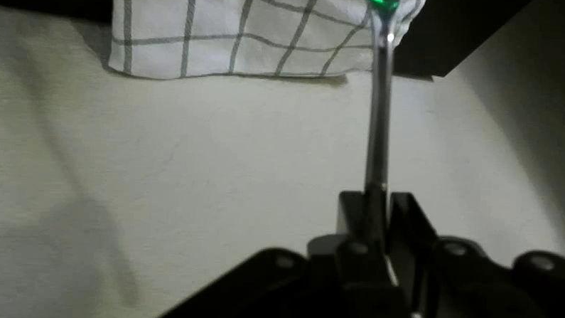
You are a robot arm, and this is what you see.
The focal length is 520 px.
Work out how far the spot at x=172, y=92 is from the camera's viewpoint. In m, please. roughly 0.360 m
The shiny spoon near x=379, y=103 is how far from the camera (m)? roughly 0.171 m
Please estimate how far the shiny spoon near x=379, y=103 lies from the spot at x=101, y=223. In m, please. roughly 0.186 m
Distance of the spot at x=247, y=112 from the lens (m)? roughly 0.384 m
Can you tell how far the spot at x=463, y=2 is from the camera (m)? roughly 0.413 m
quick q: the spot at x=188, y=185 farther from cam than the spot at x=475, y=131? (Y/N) N
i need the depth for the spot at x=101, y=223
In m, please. roughly 0.290 m
